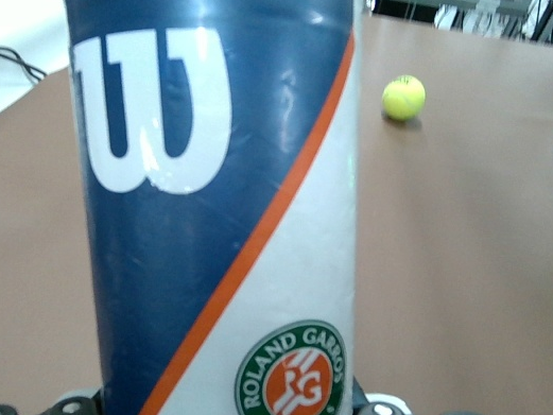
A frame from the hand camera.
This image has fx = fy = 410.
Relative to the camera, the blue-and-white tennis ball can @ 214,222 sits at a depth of 7.7 centimeters.
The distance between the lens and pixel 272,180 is 7.8 centimeters.
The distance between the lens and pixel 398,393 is 32.5 centimeters.
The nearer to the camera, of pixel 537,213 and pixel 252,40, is pixel 252,40.
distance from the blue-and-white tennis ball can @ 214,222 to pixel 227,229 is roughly 0.3 centimeters
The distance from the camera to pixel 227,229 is 7.7 centimeters.
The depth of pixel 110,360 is 8.6 centimeters.
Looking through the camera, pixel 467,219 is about 51.8 centimeters away.
